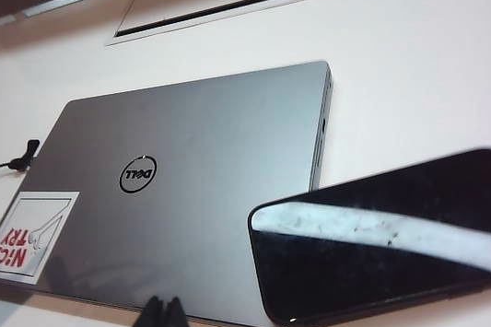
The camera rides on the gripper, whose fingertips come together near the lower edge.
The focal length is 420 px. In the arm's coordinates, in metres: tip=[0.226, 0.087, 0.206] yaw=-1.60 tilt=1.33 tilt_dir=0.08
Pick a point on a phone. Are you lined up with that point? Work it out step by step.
Phone: pixel (385, 238)
Going straight down, the gripper lands: below the image
Error right in the image ≈ 0.053 m
Error up in the image ≈ 0.098 m
Image right, in the arm's axes = (cos(yaw), sin(yaw)) = (cos(-1.60), sin(-1.60)) = (-0.029, -1.000)
Image up, in the arm's axes = (-sin(yaw), cos(yaw)) = (1.000, -0.029)
Move = error right · image right + error up · image up = 0.053 · (-0.029, -1.000) + 0.098 · (1.000, -0.029) = (0.096, -0.056) m
New position = tip + move = (0.226, 0.087) + (0.096, -0.056) = (0.322, 0.031) m
Distance to move = √(0.096² + (-0.056)²) = 0.111 m
Lined up (within 0.02 m)? 0.111 ≥ 0.02, so no
